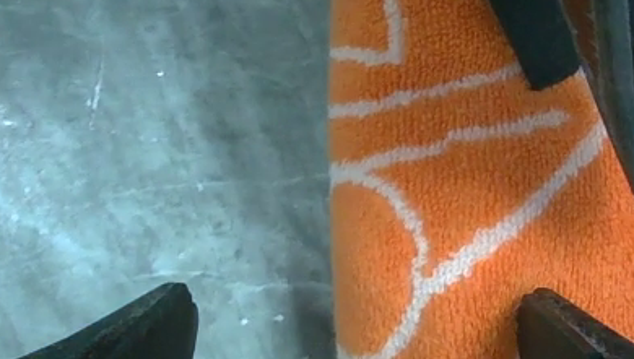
<question>From where this photo was taken, how far away is the spot at pixel (171, 80)? A rough figure will do.</question>
<answer>approx. 196mm</answer>
<question>From this vantage point, how far off is the spot at pixel (452, 160)? A rough figure will do.</question>
<answer>approx. 153mm</answer>
<question>Is it the spot at pixel (330, 333) or the spot at pixel (338, 134) that's closer to the camera?</question>
<answer>the spot at pixel (338, 134)</answer>
<question>Please tell me the depth of the spot at pixel (109, 33) as seen from the camera. A rough figure will do.</question>
<answer>approx. 197mm</answer>
<question>Checking: how far is the spot at pixel (504, 174) from my camera right now? A rough figure will do.</question>
<answer>approx. 151mm</answer>
<question>Any idea how far the spot at pixel (338, 134) is from the spot at pixel (171, 80)? A rough figure will do.</question>
<answer>approx. 59mm</answer>
